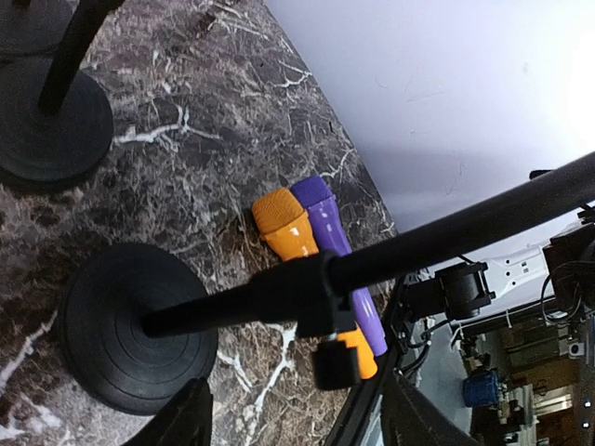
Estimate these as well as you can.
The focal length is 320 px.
[INFO] camera-nearest of the spot at pixel (479, 400) and the spot at pixel (445, 19): The spot at pixel (445, 19).
[INFO] the spot at pixel (191, 109) depth: 0.295 m.
[INFO] sensor-to-spot at pixel (236, 209) distance: 0.295 m.
[INFO] the spot at pixel (245, 386) depth: 0.229 m.
[INFO] the spot at pixel (445, 19) ↔ the spot at pixel (191, 109) distance: 0.538 m.
[INFO] the spot at pixel (535, 290) distance from lens: 0.594 m.
[INFO] the spot at pixel (104, 320) depth from viewpoint: 0.150 m.
[INFO] distance between the spot at pixel (245, 386) and the spot at pixel (236, 209): 0.157 m.
